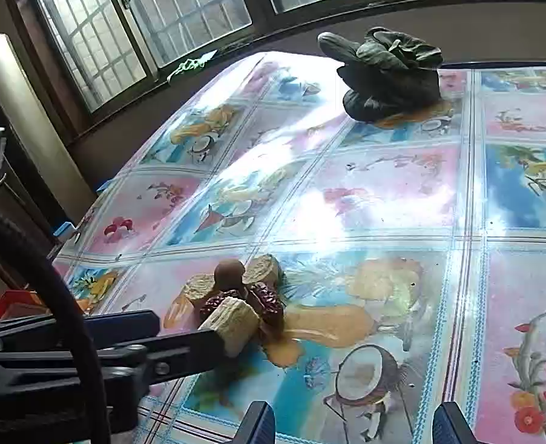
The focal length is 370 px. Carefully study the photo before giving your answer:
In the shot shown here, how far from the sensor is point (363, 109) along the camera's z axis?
1.406 ft

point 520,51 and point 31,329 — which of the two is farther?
point 520,51

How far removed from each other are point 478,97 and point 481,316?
0.345m

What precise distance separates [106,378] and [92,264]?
1.220 ft

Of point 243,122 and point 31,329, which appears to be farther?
point 243,122

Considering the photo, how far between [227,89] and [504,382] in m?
0.565

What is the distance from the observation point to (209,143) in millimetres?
503

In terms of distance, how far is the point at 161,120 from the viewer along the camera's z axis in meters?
1.697

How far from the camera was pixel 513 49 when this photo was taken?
96.3 cm

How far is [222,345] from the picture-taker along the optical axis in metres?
0.164

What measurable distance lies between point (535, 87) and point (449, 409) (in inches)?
18.37

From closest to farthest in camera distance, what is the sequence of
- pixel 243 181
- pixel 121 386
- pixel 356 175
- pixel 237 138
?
pixel 121 386 → pixel 356 175 → pixel 243 181 → pixel 237 138

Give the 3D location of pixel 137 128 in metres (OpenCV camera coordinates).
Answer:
(-0.691, -0.499, 1.771)

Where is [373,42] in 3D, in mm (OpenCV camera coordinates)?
(115, -243, 440)

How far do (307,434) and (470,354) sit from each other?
0.082m

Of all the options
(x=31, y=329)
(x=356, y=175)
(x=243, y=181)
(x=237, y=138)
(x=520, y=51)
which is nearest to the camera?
(x=31, y=329)

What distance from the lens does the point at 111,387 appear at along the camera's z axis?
0.097m

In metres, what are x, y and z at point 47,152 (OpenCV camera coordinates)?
(-1.246, -0.458, 1.775)

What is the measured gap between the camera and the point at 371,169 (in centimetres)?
31.5

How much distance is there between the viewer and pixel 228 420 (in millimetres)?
168

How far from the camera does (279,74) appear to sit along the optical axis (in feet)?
1.904

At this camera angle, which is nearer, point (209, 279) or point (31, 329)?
point (31, 329)

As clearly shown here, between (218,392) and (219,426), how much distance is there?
0.022m
